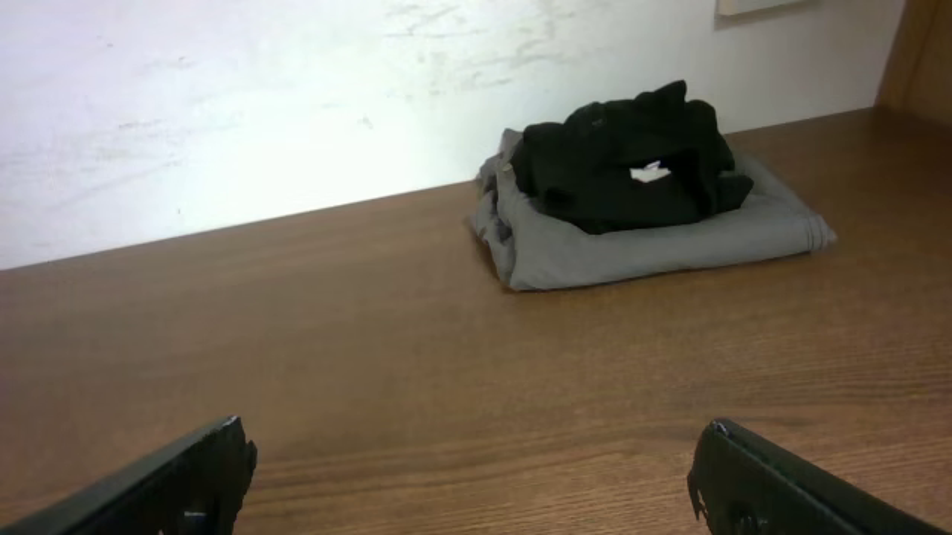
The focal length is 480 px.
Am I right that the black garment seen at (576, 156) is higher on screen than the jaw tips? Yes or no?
Yes.
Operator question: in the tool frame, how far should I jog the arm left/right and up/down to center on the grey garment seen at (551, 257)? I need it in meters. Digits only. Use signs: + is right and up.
[0.062, -0.083]
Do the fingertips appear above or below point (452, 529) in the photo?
Above.
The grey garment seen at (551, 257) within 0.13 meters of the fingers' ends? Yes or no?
No.
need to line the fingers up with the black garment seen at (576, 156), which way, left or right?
right
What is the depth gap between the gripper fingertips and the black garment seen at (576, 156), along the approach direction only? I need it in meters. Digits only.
0.382
